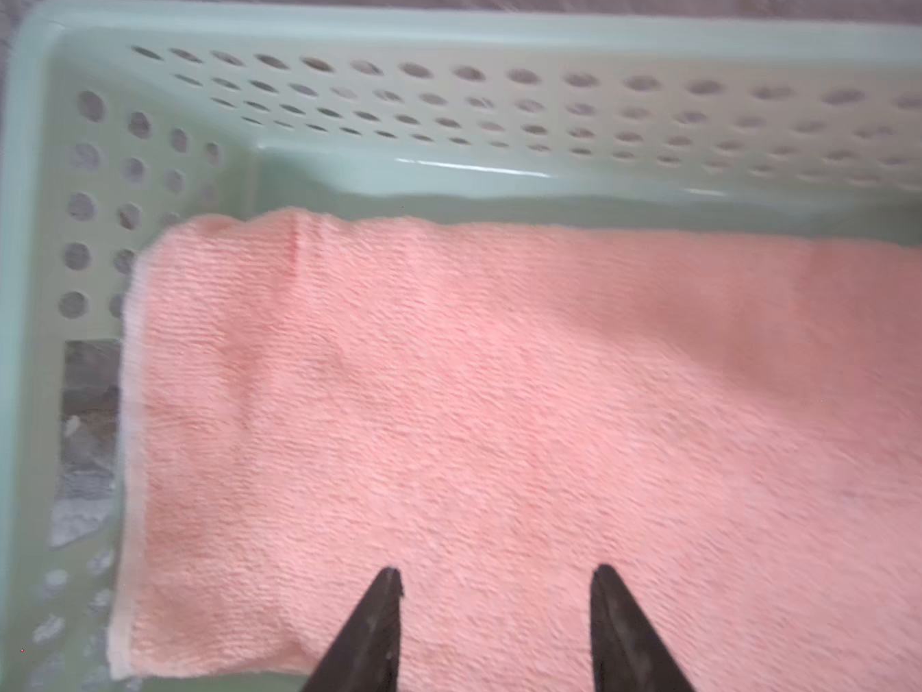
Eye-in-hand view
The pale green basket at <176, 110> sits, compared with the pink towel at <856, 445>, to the left in the photo.
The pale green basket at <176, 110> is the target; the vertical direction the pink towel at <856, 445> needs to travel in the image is up.
